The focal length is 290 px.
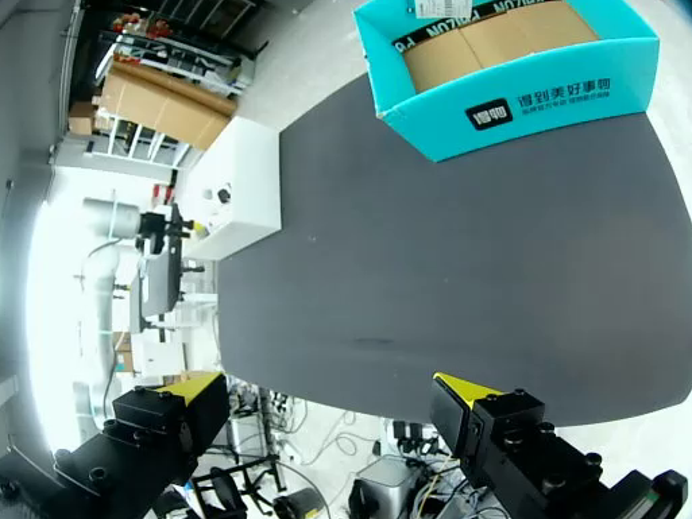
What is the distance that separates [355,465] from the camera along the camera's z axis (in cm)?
133.8

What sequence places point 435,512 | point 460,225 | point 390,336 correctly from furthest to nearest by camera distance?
point 435,512
point 390,336
point 460,225

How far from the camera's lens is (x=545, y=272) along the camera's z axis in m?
0.31

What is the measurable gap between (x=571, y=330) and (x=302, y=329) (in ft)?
1.67

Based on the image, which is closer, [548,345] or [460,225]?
[548,345]

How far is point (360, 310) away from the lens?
19.81 inches

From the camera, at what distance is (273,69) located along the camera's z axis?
2571 millimetres

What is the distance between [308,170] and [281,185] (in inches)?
4.13

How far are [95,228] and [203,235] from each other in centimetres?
34.0

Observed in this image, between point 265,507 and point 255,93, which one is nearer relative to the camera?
point 265,507

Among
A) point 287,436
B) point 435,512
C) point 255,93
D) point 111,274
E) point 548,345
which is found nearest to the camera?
point 548,345

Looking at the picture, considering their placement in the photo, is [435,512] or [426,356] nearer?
[426,356]

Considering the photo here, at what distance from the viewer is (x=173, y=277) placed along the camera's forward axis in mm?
1517

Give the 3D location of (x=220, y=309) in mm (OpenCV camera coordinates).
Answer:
(-425, 166, 893)

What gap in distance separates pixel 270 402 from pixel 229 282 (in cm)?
141.8

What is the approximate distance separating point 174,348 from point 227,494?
234.2 cm

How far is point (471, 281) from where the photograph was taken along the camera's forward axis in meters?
0.38

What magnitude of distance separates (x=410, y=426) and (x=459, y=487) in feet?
1.17

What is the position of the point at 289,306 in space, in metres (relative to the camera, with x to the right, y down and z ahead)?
(-0.130, 0.108, 0.642)

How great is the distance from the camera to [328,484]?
4.748ft

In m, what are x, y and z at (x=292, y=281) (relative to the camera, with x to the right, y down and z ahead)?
(-0.123, 0.048, 0.641)

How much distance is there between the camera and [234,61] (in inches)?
112.17

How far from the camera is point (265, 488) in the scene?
1.86 m
